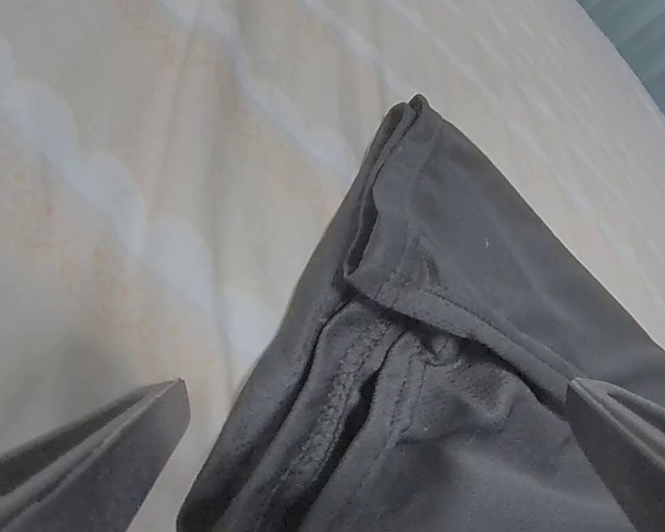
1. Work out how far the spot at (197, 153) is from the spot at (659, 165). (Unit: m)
0.777 m
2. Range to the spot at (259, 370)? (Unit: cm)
11.0 cm
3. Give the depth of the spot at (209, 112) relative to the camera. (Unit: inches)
5.0 in
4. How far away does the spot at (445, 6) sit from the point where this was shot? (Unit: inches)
11.1 in
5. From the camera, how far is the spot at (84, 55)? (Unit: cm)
10.8 cm
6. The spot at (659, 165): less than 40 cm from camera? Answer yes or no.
no
